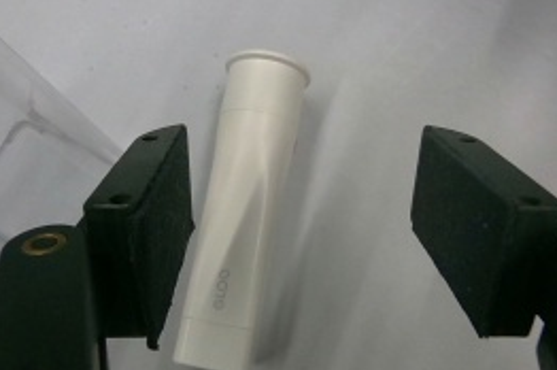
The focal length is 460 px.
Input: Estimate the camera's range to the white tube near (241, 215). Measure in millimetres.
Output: 126 mm
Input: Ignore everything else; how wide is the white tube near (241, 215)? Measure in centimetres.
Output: 1.9 cm
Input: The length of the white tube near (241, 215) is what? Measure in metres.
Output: 0.089 m
